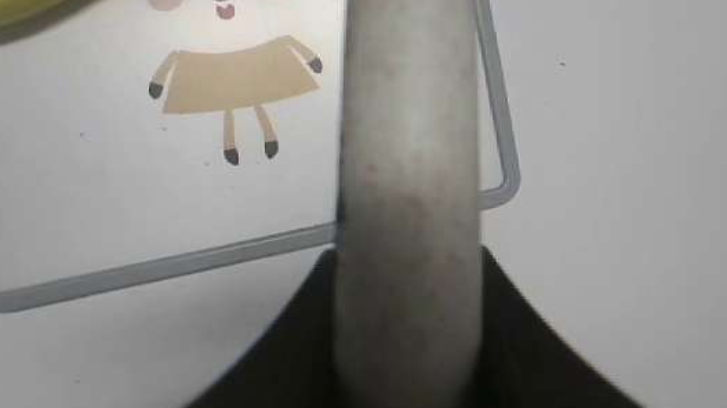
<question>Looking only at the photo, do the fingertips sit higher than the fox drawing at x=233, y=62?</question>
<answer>No</answer>
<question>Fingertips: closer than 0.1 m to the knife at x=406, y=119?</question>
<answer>Yes</answer>
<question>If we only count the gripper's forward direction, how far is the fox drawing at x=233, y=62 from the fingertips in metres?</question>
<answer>Approx. 0.165 m</answer>
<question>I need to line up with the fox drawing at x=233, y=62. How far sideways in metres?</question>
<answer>Left by 0.066 m</answer>
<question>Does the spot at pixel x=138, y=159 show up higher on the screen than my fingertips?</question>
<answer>Yes</answer>
